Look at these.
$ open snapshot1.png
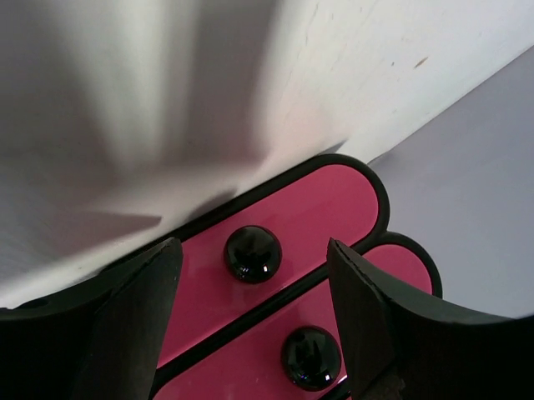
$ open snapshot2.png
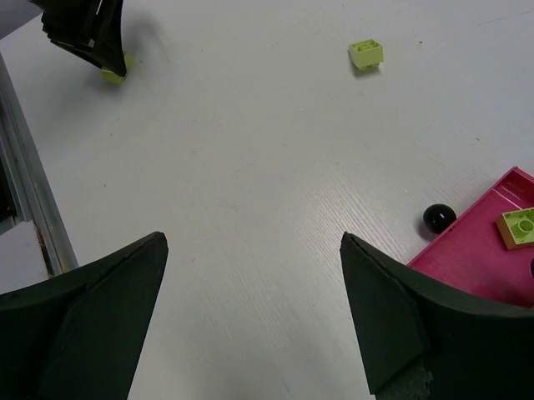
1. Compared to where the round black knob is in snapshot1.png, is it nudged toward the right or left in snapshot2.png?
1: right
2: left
1
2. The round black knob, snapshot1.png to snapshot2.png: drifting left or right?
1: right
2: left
1
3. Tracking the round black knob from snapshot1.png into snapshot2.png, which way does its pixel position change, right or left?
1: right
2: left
1
